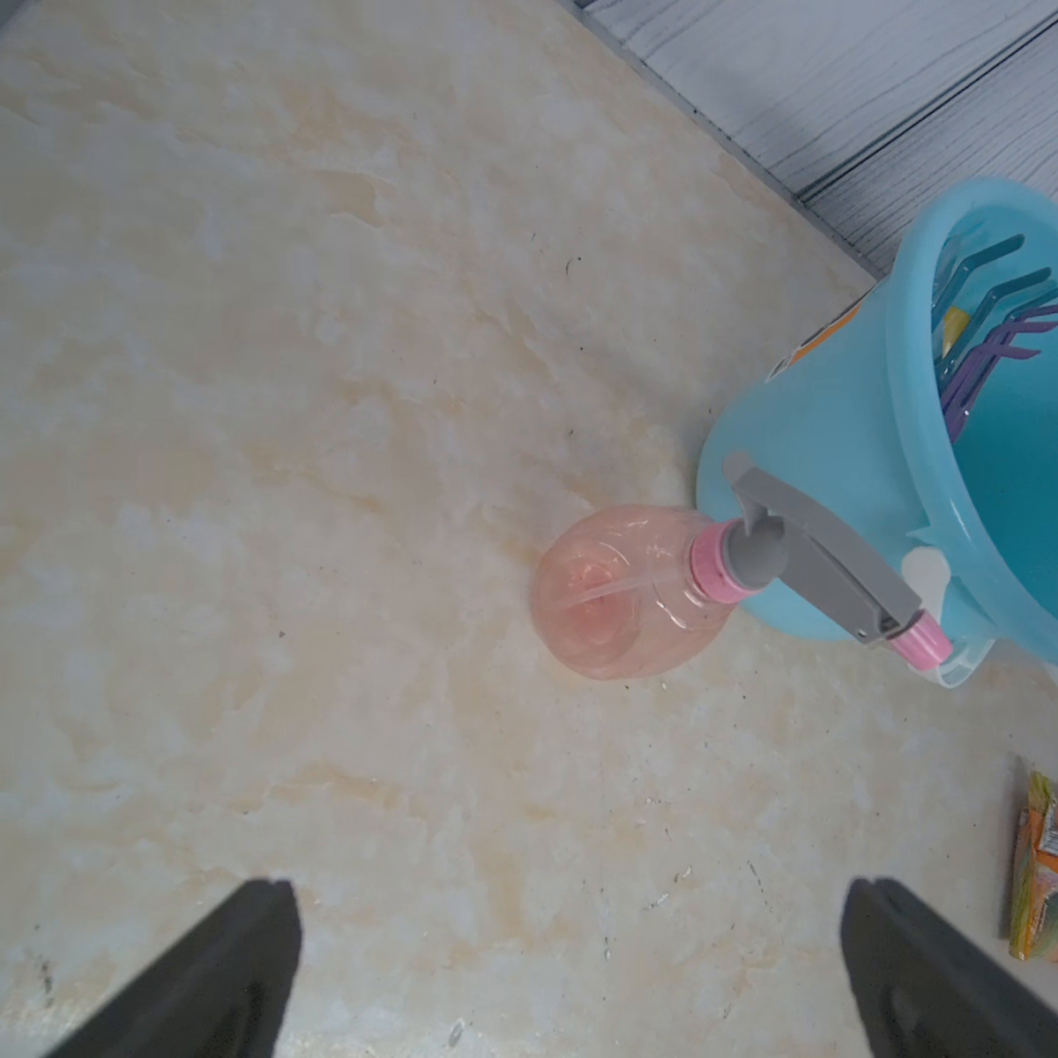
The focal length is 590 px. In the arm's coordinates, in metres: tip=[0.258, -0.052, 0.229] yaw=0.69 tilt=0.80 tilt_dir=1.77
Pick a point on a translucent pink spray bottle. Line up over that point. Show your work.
Translucent pink spray bottle: at (652, 585)
Spot straight below the gripper: (353, 760)
Offset right in the picture ≈ 0.107 m
Offset up in the picture ≈ 0.073 m
Picture right, in the arm's axes = (cos(yaw), sin(yaw)) = (cos(0.69), sin(0.69)) = (0.771, 0.637)
Picture up, in the arm's axes = (-sin(yaw), cos(yaw)) = (-0.637, 0.771)
Move = offset right × picture right + offset up × picture up = 0.107 × (0.771, 0.637) + 0.073 × (-0.637, 0.771) = (0.036, 0.124) m
Target = tip + move = (0.258, -0.052) + (0.036, 0.124) = (0.294, 0.072) m
Length of the move = √(0.036² + 0.124²) = 0.129 m
Lined up before the move (within 0.02 m)? 0.129 ≥ 0.02, so no
